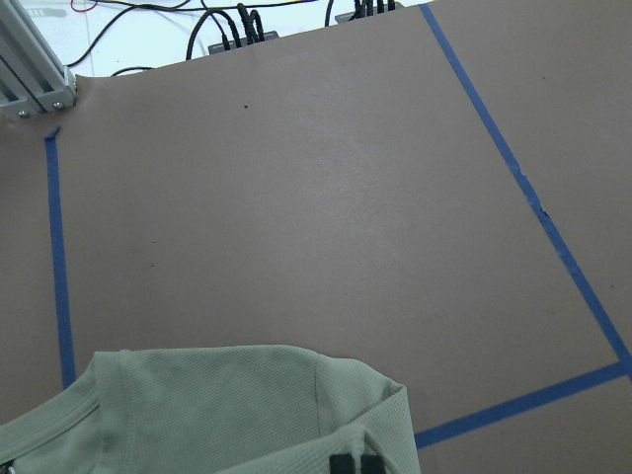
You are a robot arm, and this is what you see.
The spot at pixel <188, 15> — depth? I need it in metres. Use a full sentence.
The spot at pixel <188, 15> is at a depth of 0.648 m.
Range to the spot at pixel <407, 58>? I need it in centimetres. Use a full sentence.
The spot at pixel <407, 58> sits 46.4 cm from the camera.
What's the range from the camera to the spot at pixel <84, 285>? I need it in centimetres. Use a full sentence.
The camera is separated from the spot at pixel <84, 285> by 36.7 cm.
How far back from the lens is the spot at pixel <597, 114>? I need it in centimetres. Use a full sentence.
The depth of the spot at pixel <597, 114> is 43.0 cm.
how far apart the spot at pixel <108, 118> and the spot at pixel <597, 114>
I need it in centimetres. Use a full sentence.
The segment joining the spot at pixel <108, 118> and the spot at pixel <597, 114> has a length of 46.6 cm.
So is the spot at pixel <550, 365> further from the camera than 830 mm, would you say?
no
